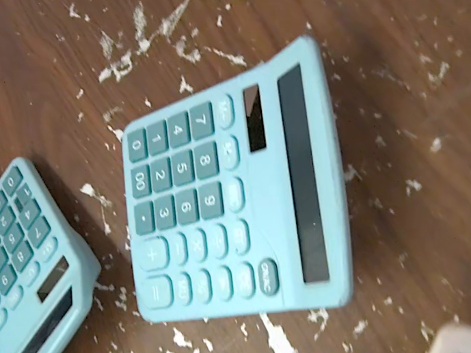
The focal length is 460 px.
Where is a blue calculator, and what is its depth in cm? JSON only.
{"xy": [236, 209], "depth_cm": 24.3}
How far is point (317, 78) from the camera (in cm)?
20.6
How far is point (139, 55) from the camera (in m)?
0.312
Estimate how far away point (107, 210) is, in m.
0.319
